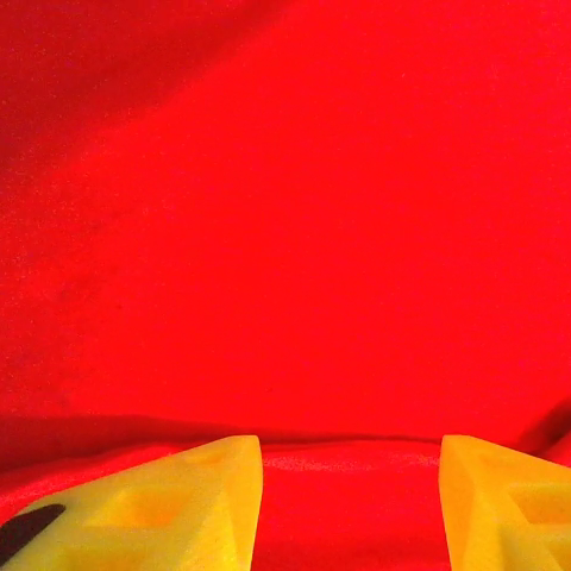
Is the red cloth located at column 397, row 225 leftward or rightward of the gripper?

right

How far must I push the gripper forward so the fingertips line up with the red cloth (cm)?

11.3

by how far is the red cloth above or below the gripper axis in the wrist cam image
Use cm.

up: 1.2

